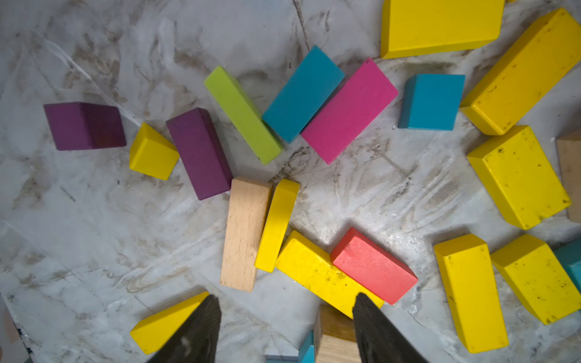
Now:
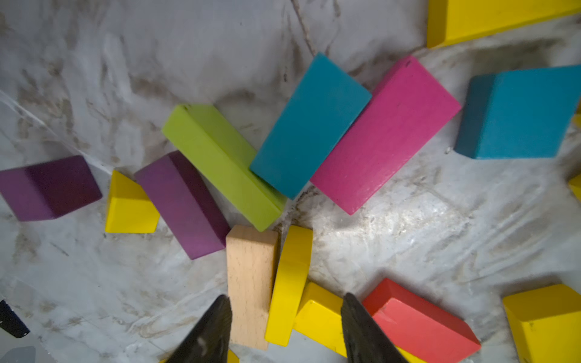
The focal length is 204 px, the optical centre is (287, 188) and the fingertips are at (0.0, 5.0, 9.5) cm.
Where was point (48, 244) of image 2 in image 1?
[58, 189]
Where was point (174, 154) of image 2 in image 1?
[201, 109]
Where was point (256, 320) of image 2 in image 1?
[246, 260]
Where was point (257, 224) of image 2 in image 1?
[262, 157]
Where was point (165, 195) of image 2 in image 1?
[189, 140]
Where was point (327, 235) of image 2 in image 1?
[309, 188]
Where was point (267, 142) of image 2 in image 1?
[276, 100]
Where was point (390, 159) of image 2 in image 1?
[356, 123]
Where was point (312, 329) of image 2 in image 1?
[292, 268]
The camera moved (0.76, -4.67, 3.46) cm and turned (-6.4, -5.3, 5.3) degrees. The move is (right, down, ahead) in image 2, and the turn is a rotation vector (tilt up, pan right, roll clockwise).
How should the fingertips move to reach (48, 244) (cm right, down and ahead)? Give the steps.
Same point in image 1: (58, 189)
Lens distortion: small
Without the rotation = (58, 189) rotated by (6.4, 5.3, -5.3) degrees = (97, 186)
Parallax in y = 186 − 244 = -58 px
Pixels from centre = 186 − 188 = -2 px
Depth = (focal length × move down − pixels from centre × move ahead) / parallax = (204 × (-4.67) − (-2) × 3.46) / (-58) = (-952.68 − (-6.92)) / (-58) = -945.76 / (-58) = 16.3 cm
Right of the camera ≈ -19.1 cm
Down from the camera ≈ 4.2 cm
Offset = (right, down, depth) − fingertips = (-19.1, 4.2, 16.3) − (0.0, 5.0, 9.5) = (-19.1, -0.8, 6.8) cm
Between the fingers? no
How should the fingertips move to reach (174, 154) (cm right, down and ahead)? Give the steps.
Same point in image 1: (201, 109)
Lens distortion: small
Without the rotation = (201, 109) rotated by (6.4, 5.3, -5.3) degrees = (211, 93)
Parallax in y = 93 − 154 = -61 px
Pixels from centre = 93 − 188 = -95 px
Depth = (focal length × move down − pixels from centre × move ahead) / parallax = (204 × (-4.67) − (-95) × 3.46) / (-61) = (-952.68 − (-328.7)) / (-61) = -623.98 / (-61) = 10.2 cm
Right of the camera = (x − centre x) × depth / focal length = (174 − 287) × 10.2 / 204 = -5.6 cm
Down from the camera = (y − centre y) × depth / focal length = (154 − 188) × 10.2 / 204 = -1.7 cm
Offset = (right, down, depth) − fingertips = (-5.6, -1.7, 10.2) − (0.0, 5.0, 9.5) = (-5.6, -6.7, 0.7) cm
Between the fingers? no
